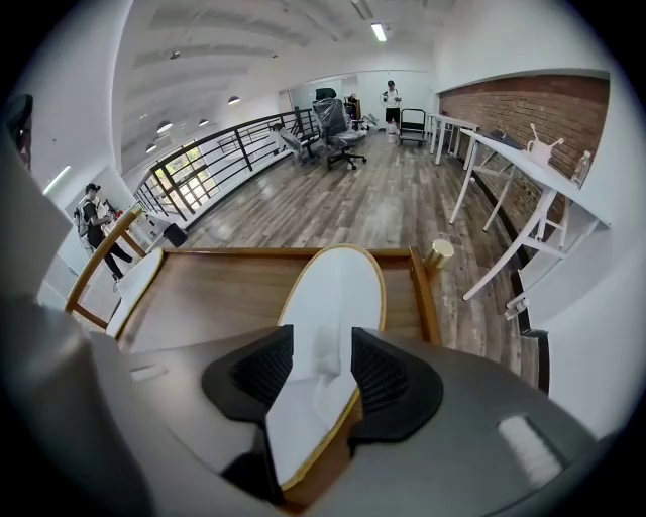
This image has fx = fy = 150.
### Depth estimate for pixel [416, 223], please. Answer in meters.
1.15 metres

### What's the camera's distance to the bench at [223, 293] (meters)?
0.20 metres

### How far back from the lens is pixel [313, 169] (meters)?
2.31 metres

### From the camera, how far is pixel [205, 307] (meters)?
0.19 metres

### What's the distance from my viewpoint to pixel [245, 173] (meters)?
2.65 metres

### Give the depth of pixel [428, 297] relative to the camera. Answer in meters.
0.13 metres

